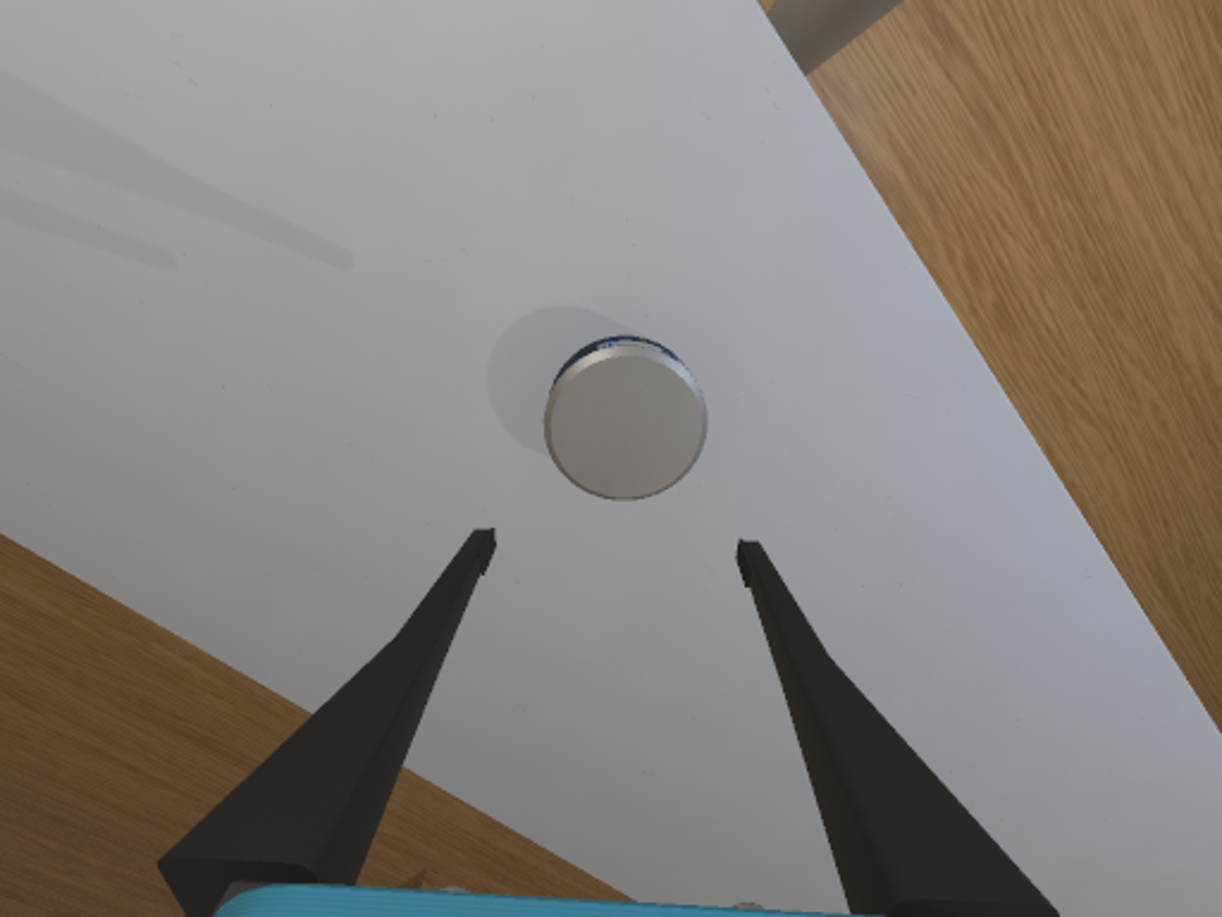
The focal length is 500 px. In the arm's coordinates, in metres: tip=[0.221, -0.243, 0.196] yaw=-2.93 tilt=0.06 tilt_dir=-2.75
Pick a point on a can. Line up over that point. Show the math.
Can: at (624, 419)
Where the gripper would land: (608, 421)
Offset right in the image ≈ 0.007 m
Offset up in the image ≈ 0.001 m
Image right, in the arm's axes = (cos(yaw), sin(yaw)) = (cos(-2.93), sin(-2.93)) = (-0.978, -0.210)
Image up, in the arm's axes = (-sin(yaw), cos(yaw)) = (0.210, -0.978)
Move = offset right × image right + offset up × image up = 0.007 × (-0.978, -0.210) + 0.001 × (0.210, -0.978) = (-0.007, -0.002) m
Target = tip + move = (0.221, -0.243) + (-0.007, -0.002) = (0.214, -0.245) m
Length of the move = √((-0.007)² + (-0.002)²) = 0.007 m
Lined up before moving (within 0.02 m)? 0.007 < 0.02, so yes
